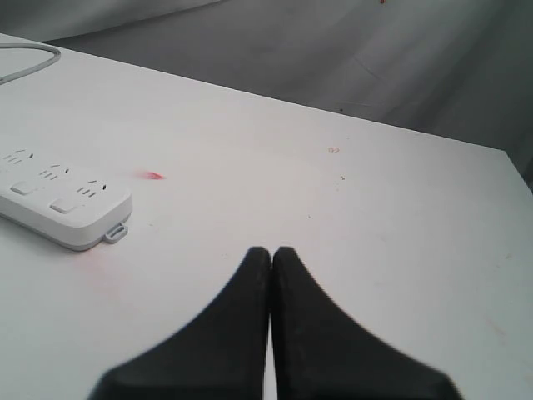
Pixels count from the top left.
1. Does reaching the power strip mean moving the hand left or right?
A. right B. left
B
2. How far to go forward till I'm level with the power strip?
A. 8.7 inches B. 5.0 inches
A
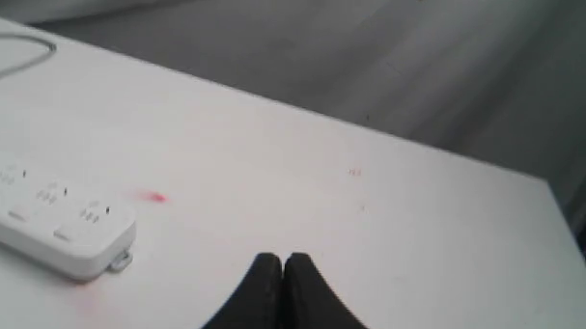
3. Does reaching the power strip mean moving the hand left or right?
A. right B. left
B
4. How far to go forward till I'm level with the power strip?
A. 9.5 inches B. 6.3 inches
A
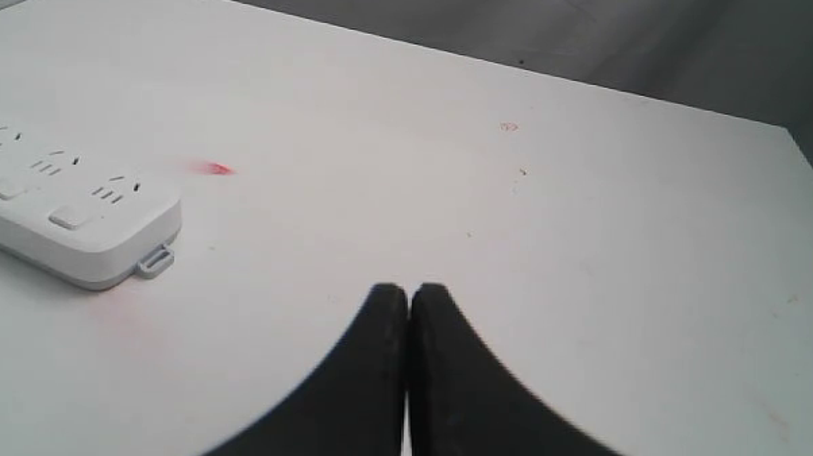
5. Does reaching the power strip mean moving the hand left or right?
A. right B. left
B
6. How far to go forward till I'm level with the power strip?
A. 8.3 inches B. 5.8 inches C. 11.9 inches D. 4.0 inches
A
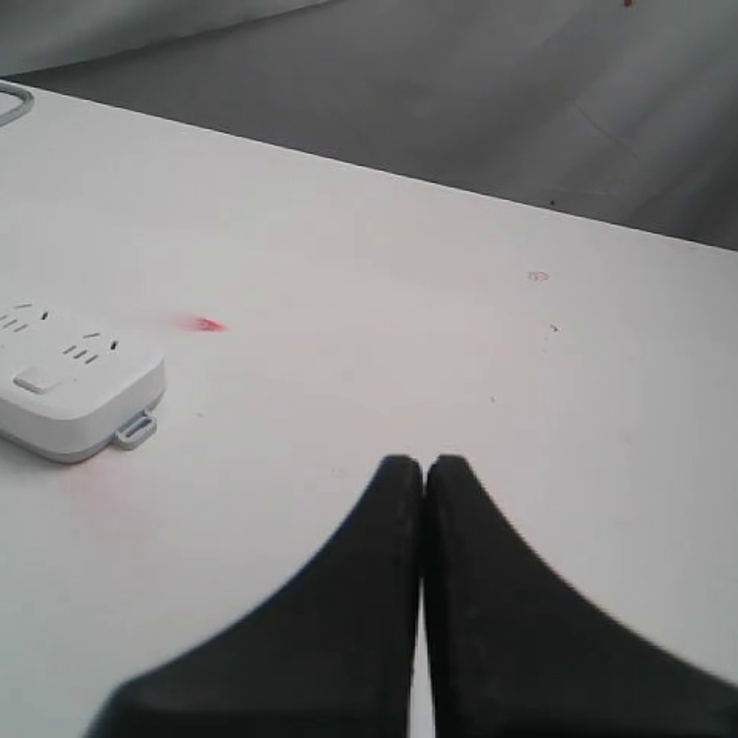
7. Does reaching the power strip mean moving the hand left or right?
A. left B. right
A
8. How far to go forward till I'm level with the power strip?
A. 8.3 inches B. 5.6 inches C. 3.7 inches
A
